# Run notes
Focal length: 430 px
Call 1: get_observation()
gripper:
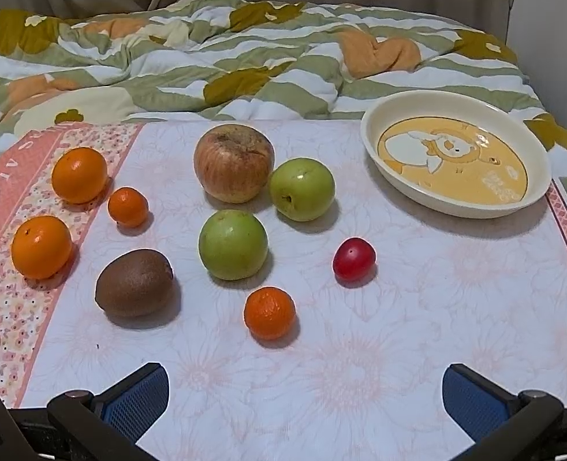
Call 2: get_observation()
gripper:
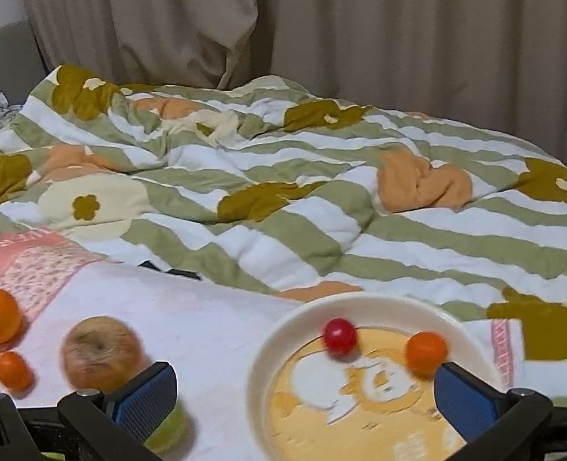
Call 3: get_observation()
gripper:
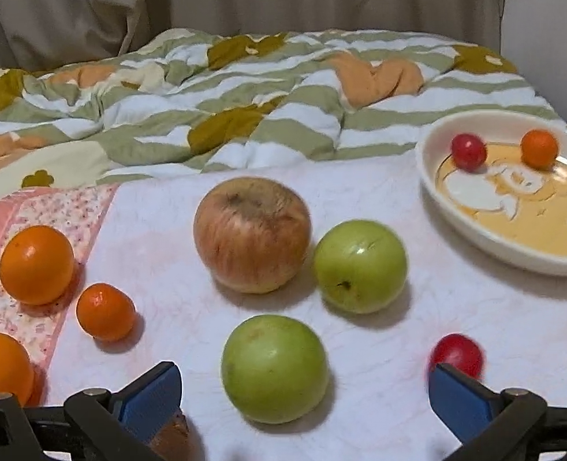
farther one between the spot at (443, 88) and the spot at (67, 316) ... spot at (443, 88)
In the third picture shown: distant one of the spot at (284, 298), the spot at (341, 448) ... spot at (284, 298)
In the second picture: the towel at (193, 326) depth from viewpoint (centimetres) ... 39.2
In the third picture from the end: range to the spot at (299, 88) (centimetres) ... 81.1
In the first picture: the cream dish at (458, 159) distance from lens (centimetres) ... 42.2
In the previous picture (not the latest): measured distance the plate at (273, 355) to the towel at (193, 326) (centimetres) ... 9.6
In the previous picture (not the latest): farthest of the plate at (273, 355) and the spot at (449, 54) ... spot at (449, 54)
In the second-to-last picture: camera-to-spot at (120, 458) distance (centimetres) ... 6.4
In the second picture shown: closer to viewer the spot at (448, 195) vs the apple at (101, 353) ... apple at (101, 353)
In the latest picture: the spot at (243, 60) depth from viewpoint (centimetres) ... 107.3
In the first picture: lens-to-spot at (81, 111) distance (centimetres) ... 83.6
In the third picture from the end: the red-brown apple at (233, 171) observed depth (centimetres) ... 35.1
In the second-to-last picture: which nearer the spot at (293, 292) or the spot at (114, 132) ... spot at (293, 292)
